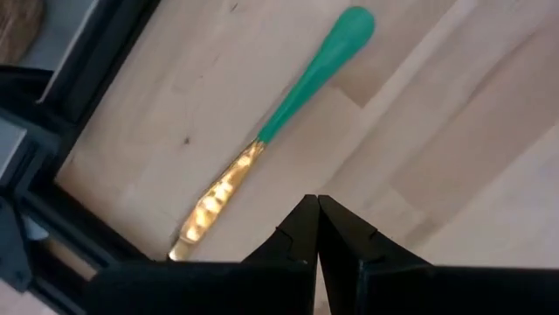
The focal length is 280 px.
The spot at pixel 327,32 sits 6.9 inches from the camera.
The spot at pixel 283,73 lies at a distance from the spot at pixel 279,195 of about 3.3 inches.
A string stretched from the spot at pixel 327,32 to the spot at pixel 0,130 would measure 8.9 inches.
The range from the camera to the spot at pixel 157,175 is 8.2 inches.
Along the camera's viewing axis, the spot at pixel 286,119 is 7.4 inches out.
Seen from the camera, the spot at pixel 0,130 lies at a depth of 7.4 inches.
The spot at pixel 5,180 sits 7.8 inches from the camera.
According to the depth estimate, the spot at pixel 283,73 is 7.2 inches from the camera.
